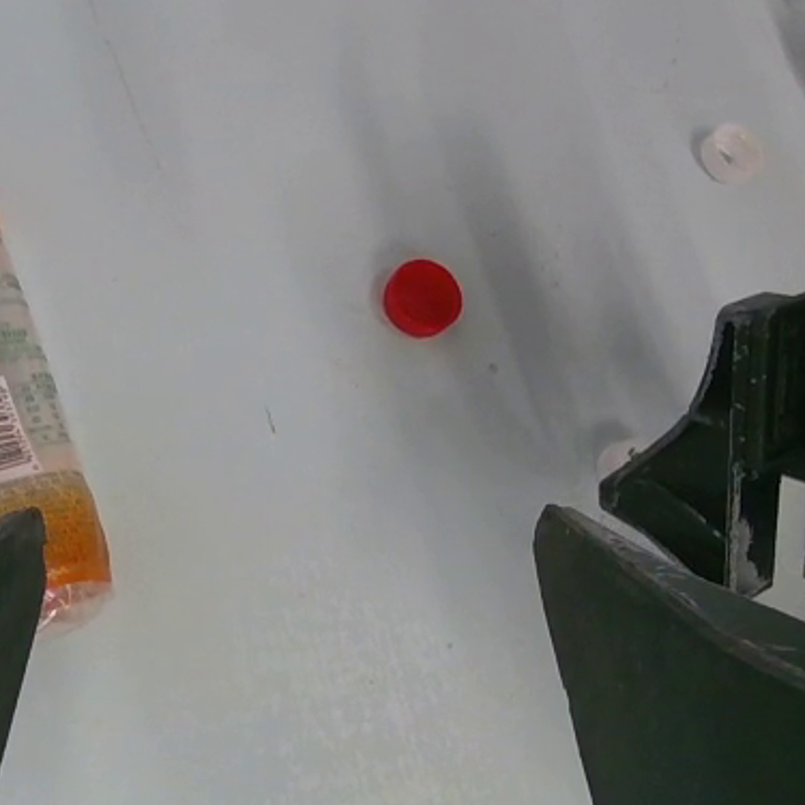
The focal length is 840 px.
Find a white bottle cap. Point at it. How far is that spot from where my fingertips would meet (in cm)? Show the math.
Where the fingertips would meet: pixel (288, 533), depth: about 14.9 cm
White bottle cap: pixel (728, 153), depth: about 44.4 cm
Forward = object depth - fingertip depth = 44.4 - 14.9 = 29.5 cm
Right of the fingertips: about 23.1 cm
Down from the fingertips: about -16.7 cm
Total distance = sqrt(forward^2 + right^2 + down^2) = sqrt(29.5^2 + 23.1^2 + (-16.7)^2) = 41.0 cm
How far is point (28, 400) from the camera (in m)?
0.25
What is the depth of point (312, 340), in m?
0.34
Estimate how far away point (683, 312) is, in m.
0.41
